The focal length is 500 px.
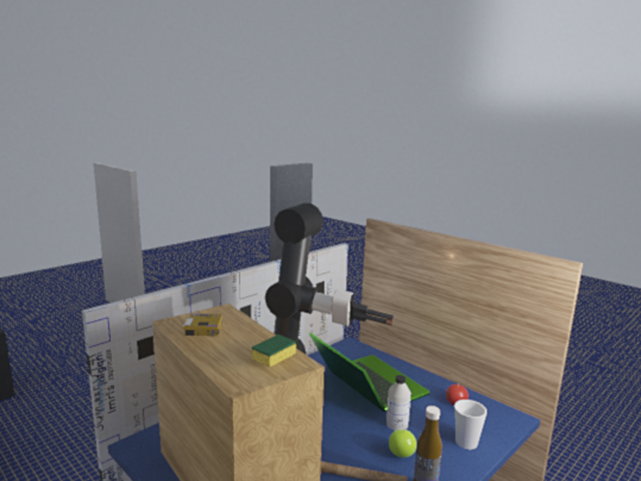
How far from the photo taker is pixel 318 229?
142.2cm

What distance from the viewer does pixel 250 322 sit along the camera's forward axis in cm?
127.6

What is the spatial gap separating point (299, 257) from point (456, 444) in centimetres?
70.0

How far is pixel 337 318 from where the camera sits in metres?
1.38

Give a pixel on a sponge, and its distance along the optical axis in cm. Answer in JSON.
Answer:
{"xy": [274, 350], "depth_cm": 106.6}

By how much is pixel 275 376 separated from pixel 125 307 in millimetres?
575

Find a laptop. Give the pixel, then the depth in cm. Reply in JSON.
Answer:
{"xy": [359, 378], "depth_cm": 155.3}

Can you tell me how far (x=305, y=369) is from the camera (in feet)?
3.45

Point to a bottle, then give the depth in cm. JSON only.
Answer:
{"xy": [428, 457], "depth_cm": 119.8}

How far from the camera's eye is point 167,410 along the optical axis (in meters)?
1.26

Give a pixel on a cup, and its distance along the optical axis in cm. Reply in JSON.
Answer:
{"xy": [467, 424], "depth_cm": 139.1}

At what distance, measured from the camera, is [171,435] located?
1254mm

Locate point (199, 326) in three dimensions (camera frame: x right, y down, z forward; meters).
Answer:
(-0.290, 0.208, 1.182)

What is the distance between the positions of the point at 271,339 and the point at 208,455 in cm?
28.0

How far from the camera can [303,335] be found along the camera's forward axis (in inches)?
76.37

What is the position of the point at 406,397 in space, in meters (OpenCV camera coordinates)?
(0.250, 0.458, 1.463)

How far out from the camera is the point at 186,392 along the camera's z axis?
1.12 meters

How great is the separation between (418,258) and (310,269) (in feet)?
1.33
